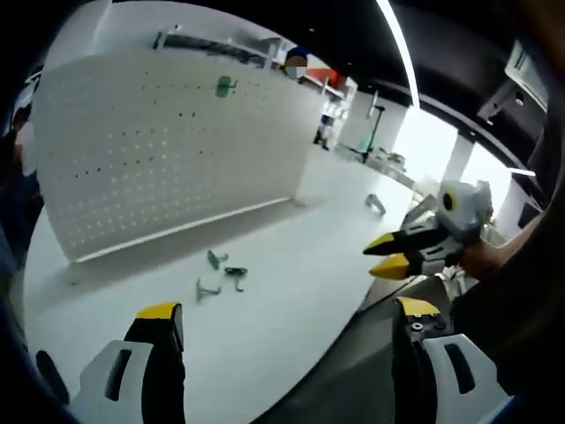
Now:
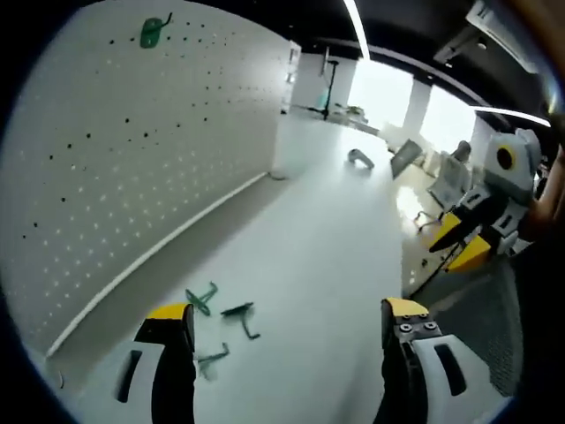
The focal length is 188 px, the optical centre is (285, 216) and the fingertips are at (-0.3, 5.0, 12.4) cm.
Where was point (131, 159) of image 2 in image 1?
[188, 164]
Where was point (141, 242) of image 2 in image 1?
[177, 218]
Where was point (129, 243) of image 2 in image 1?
[169, 216]
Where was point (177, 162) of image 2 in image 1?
[220, 173]
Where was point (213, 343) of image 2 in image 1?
[212, 284]
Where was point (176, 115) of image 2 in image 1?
[229, 142]
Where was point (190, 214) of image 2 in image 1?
[218, 212]
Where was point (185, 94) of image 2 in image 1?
[239, 130]
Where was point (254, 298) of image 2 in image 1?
[250, 268]
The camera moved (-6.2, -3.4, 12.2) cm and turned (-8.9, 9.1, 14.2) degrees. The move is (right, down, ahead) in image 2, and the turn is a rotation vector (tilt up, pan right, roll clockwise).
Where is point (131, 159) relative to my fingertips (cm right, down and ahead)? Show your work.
In image 1: (188, 164)
Lens distortion: too large to triangulate
Estimated depth ≈ 16.3 cm
Right of the camera ≈ -18.5 cm
Down from the camera ≈ -6.8 cm
From the fingertips = (right, down, depth) - fingertips = (-18.5, -6.8, 16.3) - (-0.3, 5.0, 12.4) = (-18.2, -11.8, 3.9) cm
Between the fingers? no
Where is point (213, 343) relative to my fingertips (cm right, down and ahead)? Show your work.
In image 1: (212, 284)
Lens distortion: too large to triangulate
Estimated depth ≈ 16.7 cm
Right of the camera ≈ -8.2 cm
Down from the camera ≈ 14.5 cm
From the fingertips = (right, down, depth) - fingertips = (-8.2, 14.5, 16.7) - (-0.3, 5.0, 12.4) = (-7.9, 9.5, 4.3) cm
Between the fingers? no
